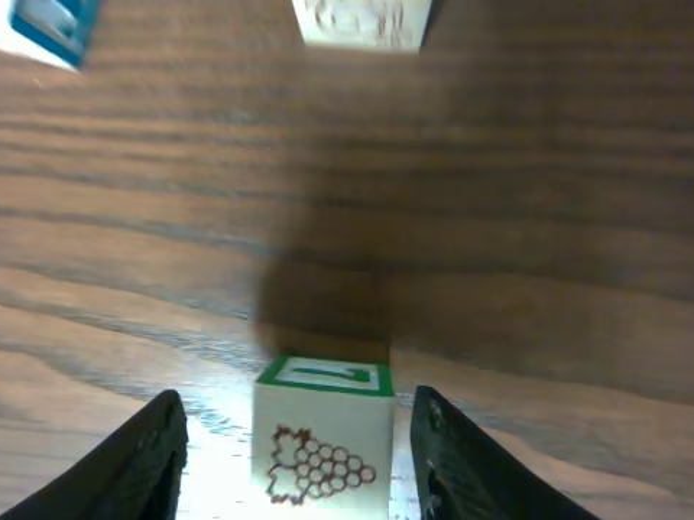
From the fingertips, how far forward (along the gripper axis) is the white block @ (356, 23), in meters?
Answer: 0.050 meters
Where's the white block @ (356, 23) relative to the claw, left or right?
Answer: Right
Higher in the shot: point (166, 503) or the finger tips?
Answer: The finger tips
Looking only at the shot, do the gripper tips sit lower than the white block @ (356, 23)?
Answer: Yes
